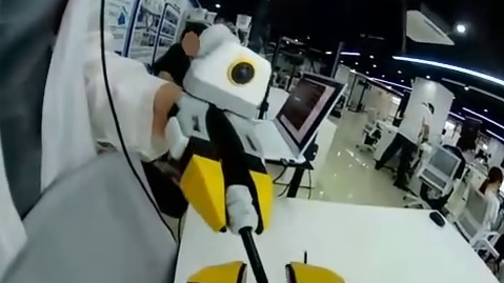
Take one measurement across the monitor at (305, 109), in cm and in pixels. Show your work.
Real span ~ 23.2 cm
Endpoints: (287, 138), (327, 77)
Span in pixels = sqrt((327 - 287)**2 + (138 - 77)**2) = 73 px
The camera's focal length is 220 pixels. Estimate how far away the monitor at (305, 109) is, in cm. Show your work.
Distance from the camera = focal length * real span / span in pixels = 220 * 23.2 / 73 = 69.9 cm
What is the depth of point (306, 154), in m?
0.730
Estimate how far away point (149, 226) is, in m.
0.331
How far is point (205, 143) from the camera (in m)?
0.152
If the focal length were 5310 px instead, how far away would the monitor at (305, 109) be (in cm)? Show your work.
Distance from the camera = focal length * real span / span in pixels = 5310 * 23.2 / 73 = 1687.6 cm
